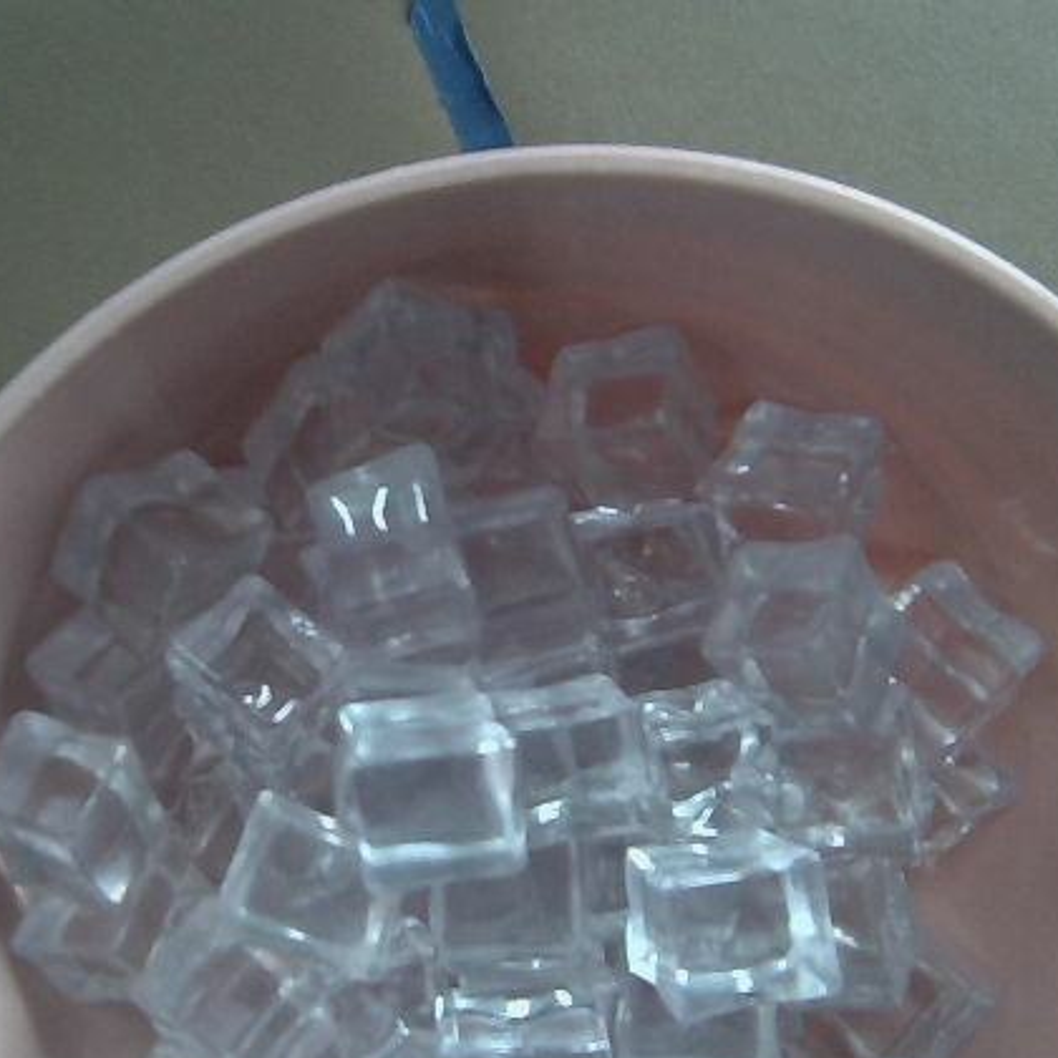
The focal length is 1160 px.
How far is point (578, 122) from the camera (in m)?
0.23
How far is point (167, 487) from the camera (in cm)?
18.2
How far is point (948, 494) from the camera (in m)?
0.19
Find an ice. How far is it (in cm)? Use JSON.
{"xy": [794, 477], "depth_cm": 19.1}
